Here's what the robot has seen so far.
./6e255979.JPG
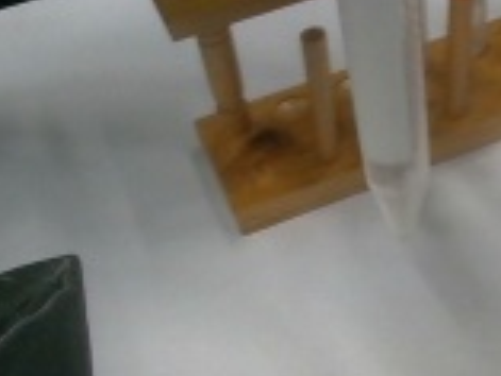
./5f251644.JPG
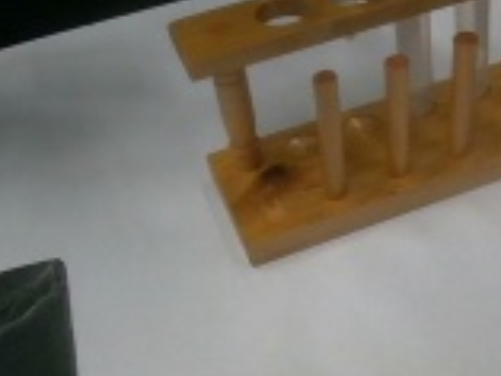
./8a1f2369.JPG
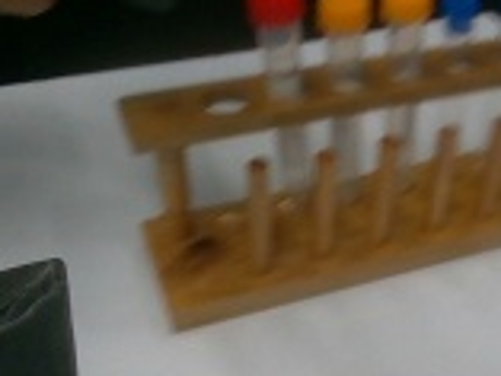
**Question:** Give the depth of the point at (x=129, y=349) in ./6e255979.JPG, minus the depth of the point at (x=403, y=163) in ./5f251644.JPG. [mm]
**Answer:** -41mm.

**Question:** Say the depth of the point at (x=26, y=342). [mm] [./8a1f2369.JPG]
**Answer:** Approximately 78mm.

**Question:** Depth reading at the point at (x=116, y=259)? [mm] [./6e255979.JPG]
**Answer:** Approximately 297mm.

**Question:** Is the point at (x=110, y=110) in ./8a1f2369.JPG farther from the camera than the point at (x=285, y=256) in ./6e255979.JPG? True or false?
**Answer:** True.

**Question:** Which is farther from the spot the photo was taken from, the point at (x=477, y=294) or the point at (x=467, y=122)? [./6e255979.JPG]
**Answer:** The point at (x=467, y=122).

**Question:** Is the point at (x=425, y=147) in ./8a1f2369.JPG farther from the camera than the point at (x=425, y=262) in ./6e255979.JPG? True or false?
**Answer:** True.

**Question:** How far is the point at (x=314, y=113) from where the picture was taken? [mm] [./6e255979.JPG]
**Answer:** Approximately 279mm.

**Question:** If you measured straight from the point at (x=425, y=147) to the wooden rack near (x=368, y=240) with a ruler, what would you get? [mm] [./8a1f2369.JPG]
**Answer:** Approximately 117mm.

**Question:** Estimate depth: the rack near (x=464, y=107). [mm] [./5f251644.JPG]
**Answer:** Approximately 291mm.

